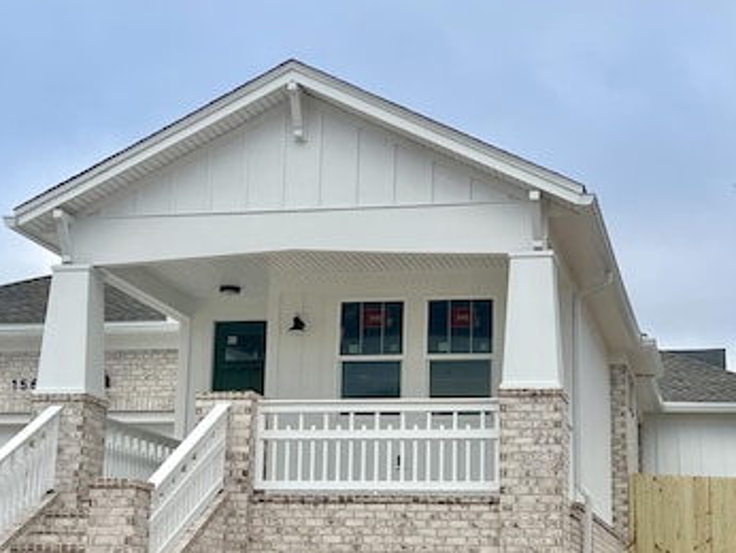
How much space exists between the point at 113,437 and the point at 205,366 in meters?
1.92

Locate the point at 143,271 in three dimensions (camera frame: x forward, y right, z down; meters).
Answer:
(13.70, -2.44, -0.06)

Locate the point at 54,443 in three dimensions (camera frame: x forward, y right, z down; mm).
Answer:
(12483, -3112, 1656)

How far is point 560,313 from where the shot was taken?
1373 cm

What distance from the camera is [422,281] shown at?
14174 mm

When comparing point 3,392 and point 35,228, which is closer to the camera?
point 35,228

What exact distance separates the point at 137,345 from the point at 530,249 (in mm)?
8142

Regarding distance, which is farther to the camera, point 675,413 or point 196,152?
point 675,413

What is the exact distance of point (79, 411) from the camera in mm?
12630

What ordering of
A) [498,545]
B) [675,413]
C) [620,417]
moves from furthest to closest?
[675,413] > [620,417] > [498,545]

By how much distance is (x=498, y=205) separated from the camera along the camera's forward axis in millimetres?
12209

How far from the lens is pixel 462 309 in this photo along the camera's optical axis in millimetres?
14059

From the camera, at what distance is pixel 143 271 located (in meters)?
13.7

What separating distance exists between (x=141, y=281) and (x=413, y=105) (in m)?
3.74

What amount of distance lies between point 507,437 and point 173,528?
123 inches

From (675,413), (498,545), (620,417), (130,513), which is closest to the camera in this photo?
(130,513)

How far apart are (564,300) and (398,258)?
216 centimetres

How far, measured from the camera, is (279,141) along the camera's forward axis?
1287 cm

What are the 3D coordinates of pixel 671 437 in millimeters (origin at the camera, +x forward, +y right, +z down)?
(22967, 5526, 2927)

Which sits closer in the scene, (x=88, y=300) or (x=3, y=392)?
(x=88, y=300)

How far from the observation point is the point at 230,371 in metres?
15.2

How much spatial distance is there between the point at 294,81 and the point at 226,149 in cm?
110

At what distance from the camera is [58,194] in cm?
1290
